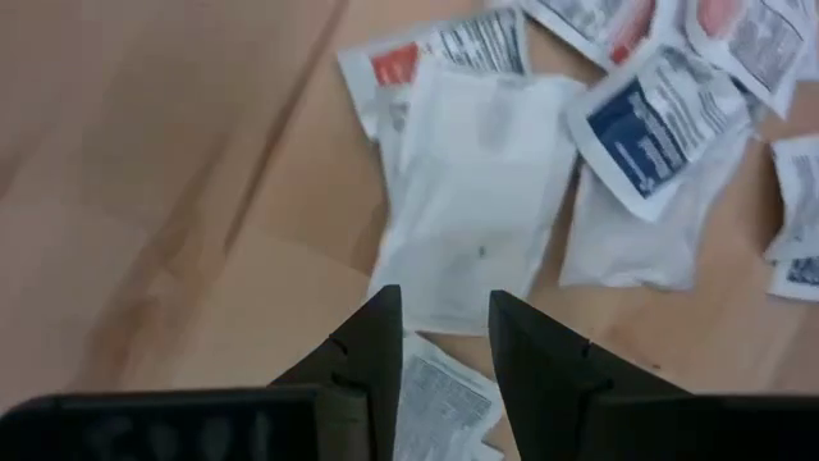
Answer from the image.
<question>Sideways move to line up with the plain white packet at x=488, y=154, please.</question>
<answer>right: 1.3 cm</answer>
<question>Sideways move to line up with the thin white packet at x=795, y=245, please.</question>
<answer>right: 15.1 cm</answer>
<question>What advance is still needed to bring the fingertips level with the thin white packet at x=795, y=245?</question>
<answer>6.5 cm</answer>
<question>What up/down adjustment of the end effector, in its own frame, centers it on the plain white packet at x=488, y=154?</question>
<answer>up: 3.5 cm</answer>
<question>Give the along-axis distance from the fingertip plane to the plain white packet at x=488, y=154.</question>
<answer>3.0 cm</answer>
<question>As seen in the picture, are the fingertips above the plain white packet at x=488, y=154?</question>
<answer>no</answer>
